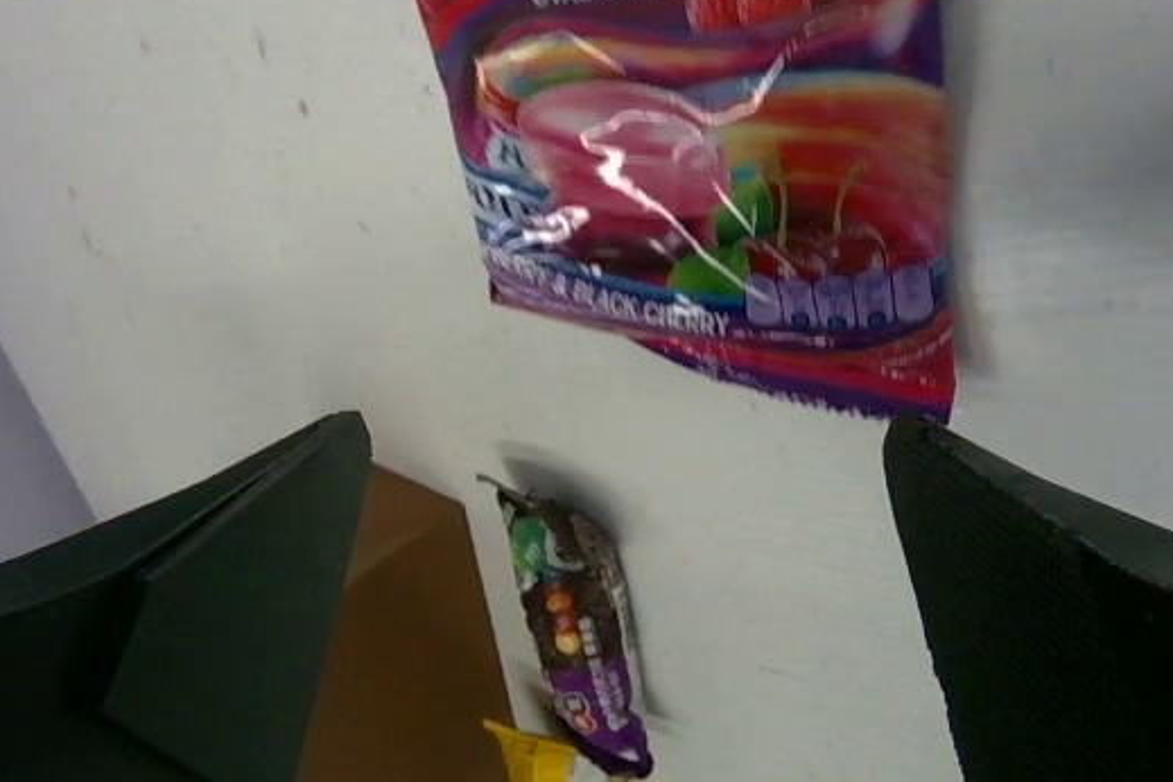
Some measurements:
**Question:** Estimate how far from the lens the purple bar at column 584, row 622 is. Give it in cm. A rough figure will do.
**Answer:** About 31 centimetres

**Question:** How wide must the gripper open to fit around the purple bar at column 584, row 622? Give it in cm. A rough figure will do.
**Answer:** About 4 centimetres

